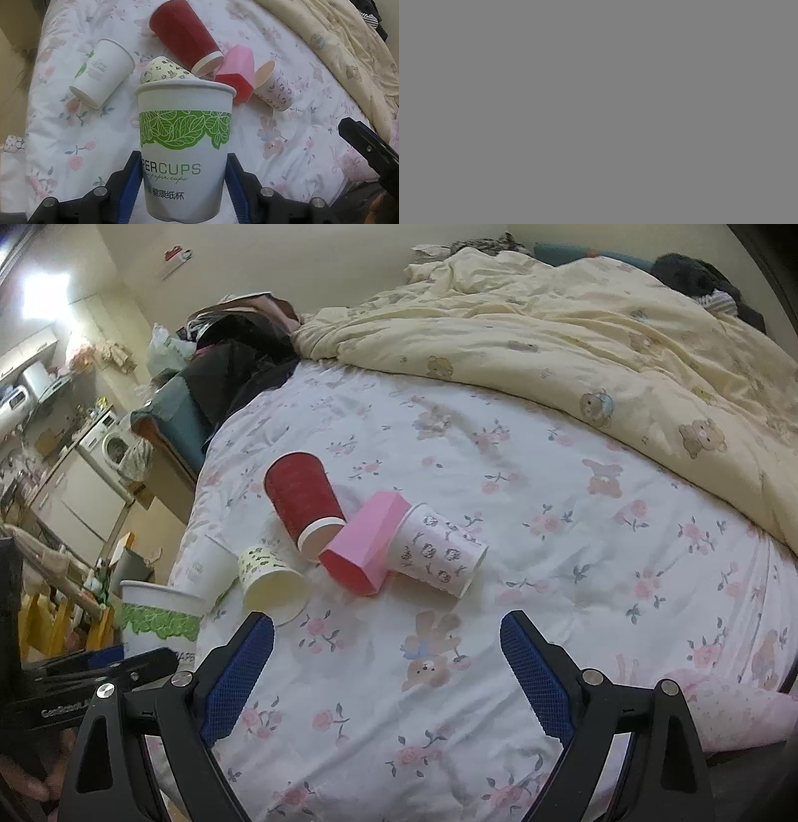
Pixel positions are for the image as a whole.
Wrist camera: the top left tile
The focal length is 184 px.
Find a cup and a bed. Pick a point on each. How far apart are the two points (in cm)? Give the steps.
Cup: at (184, 148), depth ≈ 9.2 cm
Bed: at (295, 144), depth ≈ 27.8 cm
Gap across the image ≈ 20.3 cm
Depth gap = 27.8 − 9.2 = 18.6 cm
Straight-line distance = √(gap across the image² + depth gap²) = √(20.3² + 18.6²) = 27.5 cm
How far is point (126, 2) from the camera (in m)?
0.348
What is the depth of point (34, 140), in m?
0.188
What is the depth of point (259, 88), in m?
0.271
